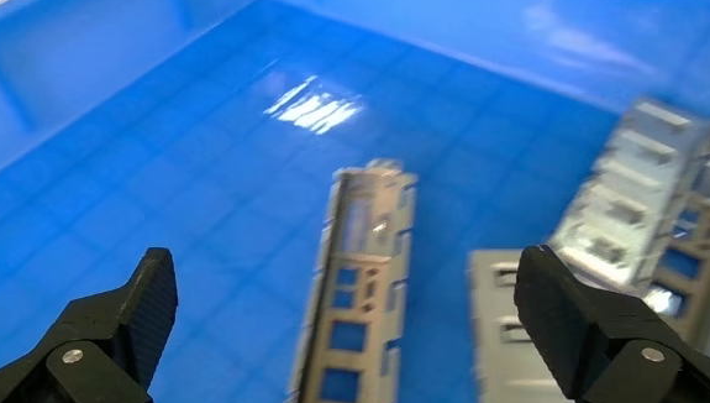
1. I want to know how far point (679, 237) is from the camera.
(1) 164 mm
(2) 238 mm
(2) 238 mm
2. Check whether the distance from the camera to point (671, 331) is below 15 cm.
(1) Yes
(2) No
(1) Yes
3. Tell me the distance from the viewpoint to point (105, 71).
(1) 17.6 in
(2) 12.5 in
(2) 12.5 in
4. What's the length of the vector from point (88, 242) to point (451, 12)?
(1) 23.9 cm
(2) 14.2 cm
(1) 23.9 cm
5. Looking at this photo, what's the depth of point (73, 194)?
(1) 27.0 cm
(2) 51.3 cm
(1) 27.0 cm
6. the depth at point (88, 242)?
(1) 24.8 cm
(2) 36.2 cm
(1) 24.8 cm
